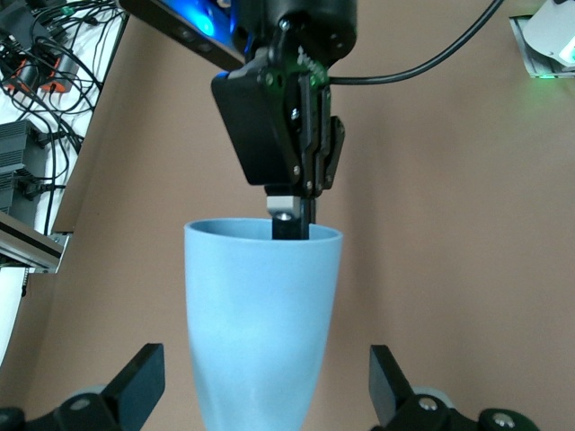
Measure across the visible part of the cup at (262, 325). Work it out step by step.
Real size ≈ 9.0 cm
Edge pixels: (188, 325), (329, 325)
Size in the image = 329 − 188 = 141 px
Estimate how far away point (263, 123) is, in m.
0.207
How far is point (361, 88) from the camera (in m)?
0.727
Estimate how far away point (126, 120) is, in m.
0.723
